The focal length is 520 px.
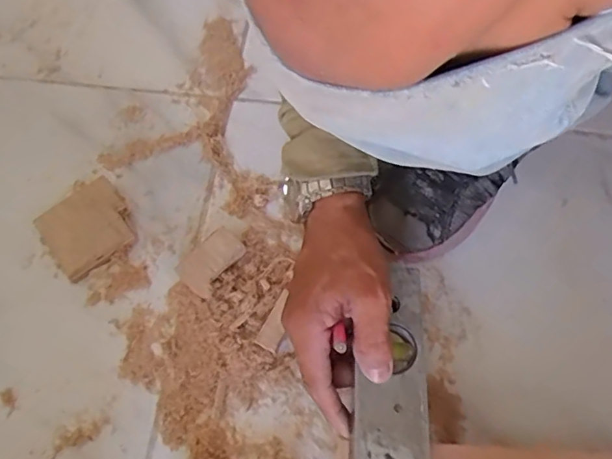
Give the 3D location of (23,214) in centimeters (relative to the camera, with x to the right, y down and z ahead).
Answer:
(-26.8, -1.4, 49.0)

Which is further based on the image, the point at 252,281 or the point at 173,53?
the point at 173,53

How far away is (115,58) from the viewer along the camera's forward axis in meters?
0.565

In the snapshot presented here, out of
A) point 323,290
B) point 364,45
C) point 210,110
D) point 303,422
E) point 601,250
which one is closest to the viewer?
point 364,45

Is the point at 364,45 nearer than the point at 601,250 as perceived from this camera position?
Yes

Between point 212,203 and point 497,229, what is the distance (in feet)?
0.881

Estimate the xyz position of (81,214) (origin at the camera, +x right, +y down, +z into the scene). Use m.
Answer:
(-0.206, -0.013, 0.474)

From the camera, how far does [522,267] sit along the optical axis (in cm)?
46.8

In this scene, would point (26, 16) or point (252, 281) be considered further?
point (26, 16)

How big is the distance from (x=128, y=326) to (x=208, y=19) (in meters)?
0.350

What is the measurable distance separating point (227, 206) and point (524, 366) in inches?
11.75

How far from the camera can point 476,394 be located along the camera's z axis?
0.423 meters

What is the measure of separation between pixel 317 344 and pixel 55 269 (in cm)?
27.1

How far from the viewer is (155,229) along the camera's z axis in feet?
1.598

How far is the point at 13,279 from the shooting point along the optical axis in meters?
0.468

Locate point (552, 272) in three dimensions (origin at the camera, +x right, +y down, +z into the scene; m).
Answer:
(0.223, 0.038, 0.467)

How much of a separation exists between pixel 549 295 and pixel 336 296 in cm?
23.2

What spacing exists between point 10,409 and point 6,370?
1.28 inches

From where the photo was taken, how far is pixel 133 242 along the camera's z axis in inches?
18.87

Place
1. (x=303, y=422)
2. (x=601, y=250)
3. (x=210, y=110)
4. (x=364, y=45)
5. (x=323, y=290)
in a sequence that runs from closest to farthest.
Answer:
(x=364, y=45), (x=323, y=290), (x=303, y=422), (x=601, y=250), (x=210, y=110)

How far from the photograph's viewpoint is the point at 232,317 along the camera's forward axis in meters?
0.445

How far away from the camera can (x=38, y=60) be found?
564 millimetres

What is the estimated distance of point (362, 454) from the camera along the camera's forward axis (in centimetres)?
33.5
